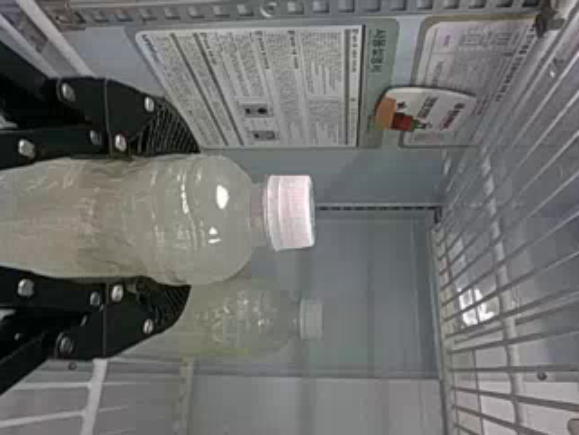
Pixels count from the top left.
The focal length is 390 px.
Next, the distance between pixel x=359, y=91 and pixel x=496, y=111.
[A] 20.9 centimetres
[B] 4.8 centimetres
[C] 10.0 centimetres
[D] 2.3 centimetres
C

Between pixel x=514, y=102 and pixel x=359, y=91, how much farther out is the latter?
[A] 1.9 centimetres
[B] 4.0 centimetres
B

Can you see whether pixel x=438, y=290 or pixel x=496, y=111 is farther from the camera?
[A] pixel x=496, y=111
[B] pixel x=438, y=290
B

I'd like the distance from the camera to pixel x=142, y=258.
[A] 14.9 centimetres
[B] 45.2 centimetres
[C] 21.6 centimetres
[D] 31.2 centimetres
A

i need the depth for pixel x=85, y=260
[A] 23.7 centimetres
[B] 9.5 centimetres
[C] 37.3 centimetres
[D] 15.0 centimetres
D

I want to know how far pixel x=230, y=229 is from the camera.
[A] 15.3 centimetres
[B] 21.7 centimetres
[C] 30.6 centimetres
A

